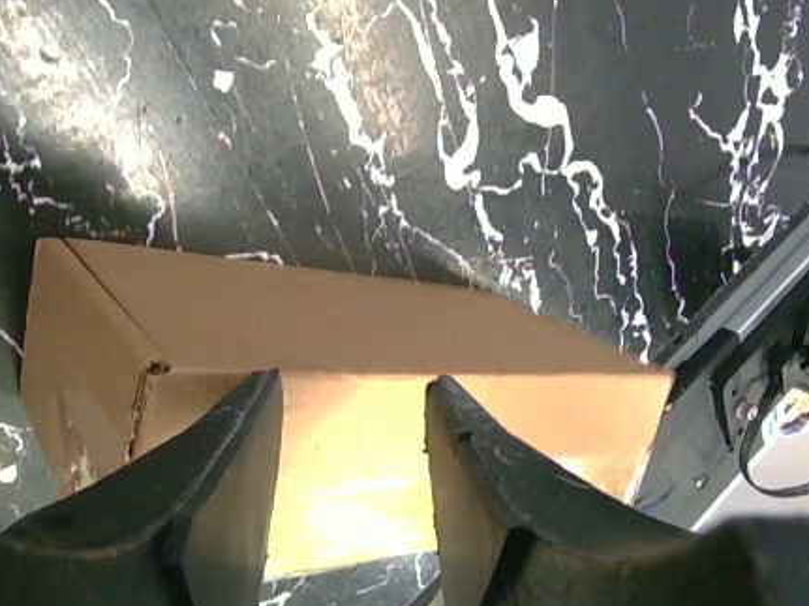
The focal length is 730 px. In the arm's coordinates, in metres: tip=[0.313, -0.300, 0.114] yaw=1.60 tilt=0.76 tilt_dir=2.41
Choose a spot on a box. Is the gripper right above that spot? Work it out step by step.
Box: at (141, 333)
Going straight down, the gripper lands at: (283, 338)
Offset right in the picture: about -0.032 m
Offset up in the picture: about 0.007 m
Picture right, in the arm's axes = (cos(yaw), sin(yaw)) = (cos(1.60), sin(1.60)) = (-0.029, 1.000)
Picture up, in the arm's axes = (-sin(yaw), cos(yaw)) = (-1.000, -0.029)
Move = offset right * picture right + offset up * picture up = -0.032 * (-0.029, 1.000) + 0.007 * (-1.000, -0.029) = (-0.006, -0.032) m
New position = tip + move = (0.313, -0.300) + (-0.006, -0.032) = (0.307, -0.332) m
Distance to move = sqrt((-0.006)^2 + (-0.032)^2) = 0.033 m
Lined up (within 0.02 m)? 0.033 >= 0.02, so no
